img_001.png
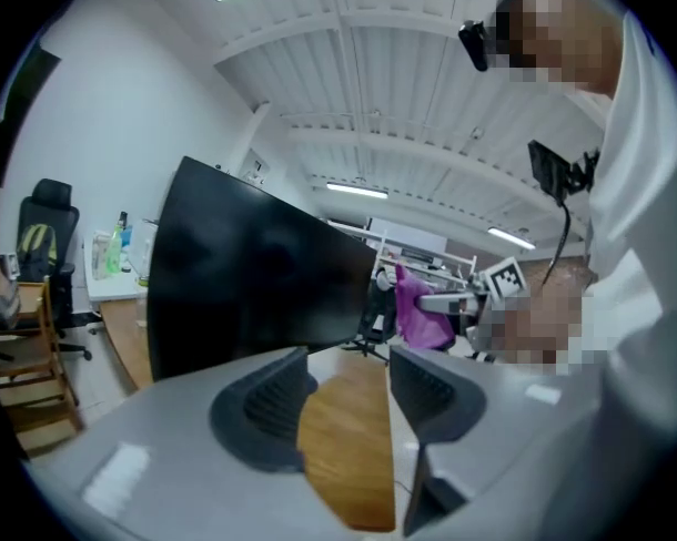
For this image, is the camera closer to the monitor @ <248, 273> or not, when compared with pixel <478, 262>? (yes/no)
Yes
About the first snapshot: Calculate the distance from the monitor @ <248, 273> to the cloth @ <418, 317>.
Roughly 30.1 cm
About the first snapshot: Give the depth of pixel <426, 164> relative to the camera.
Roughly 203.5 cm
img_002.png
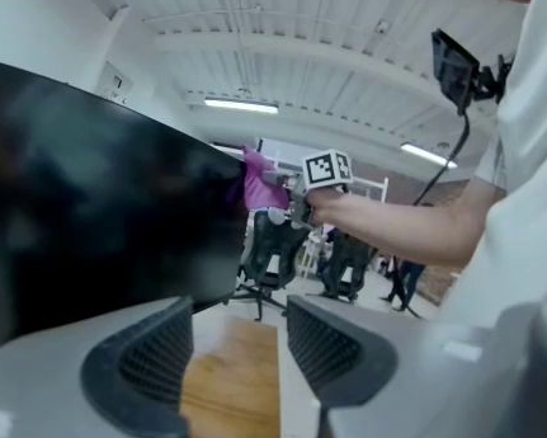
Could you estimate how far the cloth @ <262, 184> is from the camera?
Roughly 44.9 cm
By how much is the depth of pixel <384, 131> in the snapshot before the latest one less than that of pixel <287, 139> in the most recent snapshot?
182.2 cm
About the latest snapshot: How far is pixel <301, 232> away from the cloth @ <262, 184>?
Roughly 110.9 cm
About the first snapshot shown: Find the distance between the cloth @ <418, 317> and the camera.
Roughly 27.0 cm
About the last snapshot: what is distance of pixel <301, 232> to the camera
Roughly 151.4 cm
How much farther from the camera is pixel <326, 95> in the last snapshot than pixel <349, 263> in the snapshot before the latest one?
206.1 cm
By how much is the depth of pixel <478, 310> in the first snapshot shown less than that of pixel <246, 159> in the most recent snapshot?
20.0 cm
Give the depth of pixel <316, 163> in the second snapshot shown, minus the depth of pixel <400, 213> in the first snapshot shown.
-306.2 cm
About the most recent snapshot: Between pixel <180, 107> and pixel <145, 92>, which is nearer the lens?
Pixel <145, 92>
